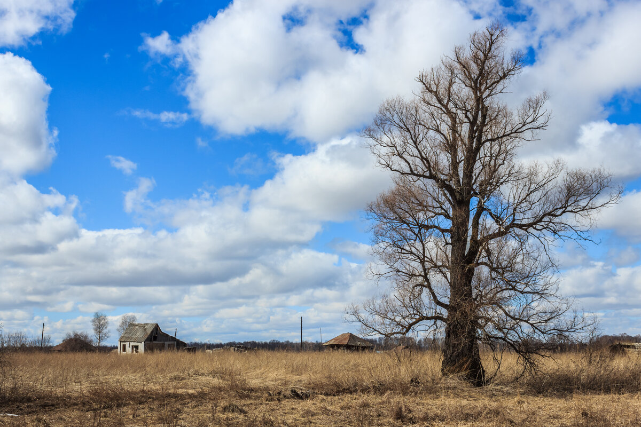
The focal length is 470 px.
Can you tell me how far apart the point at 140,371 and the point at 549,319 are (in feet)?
56.4

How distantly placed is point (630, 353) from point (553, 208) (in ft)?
48.6

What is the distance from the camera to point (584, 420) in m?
10.8

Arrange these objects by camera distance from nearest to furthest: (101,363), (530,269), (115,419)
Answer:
1. (115,419)
2. (530,269)
3. (101,363)

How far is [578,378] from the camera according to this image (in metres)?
17.1

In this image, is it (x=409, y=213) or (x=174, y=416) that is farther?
(x=409, y=213)

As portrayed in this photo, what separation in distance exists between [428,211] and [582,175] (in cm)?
526

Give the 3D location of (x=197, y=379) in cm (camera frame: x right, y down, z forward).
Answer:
(-503, 681, 1923)

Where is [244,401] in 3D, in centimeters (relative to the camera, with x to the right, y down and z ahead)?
(-223, 557, 1385)

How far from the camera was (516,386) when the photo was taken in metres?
16.2

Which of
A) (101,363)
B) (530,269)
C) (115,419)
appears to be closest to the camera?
(115,419)

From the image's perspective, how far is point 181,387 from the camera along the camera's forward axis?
667 inches

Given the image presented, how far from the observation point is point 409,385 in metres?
15.8

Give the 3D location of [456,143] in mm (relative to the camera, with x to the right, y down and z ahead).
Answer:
(5079, -2594, 17438)

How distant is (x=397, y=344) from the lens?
16.5 metres

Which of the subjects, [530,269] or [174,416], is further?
[530,269]

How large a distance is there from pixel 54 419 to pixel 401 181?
13028 mm

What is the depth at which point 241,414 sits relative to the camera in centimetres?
1180

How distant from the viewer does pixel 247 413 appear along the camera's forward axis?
469 inches

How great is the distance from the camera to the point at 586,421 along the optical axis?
34.9 ft

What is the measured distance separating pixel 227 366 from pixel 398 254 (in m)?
10.2

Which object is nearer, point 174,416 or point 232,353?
point 174,416

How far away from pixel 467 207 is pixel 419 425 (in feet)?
28.5
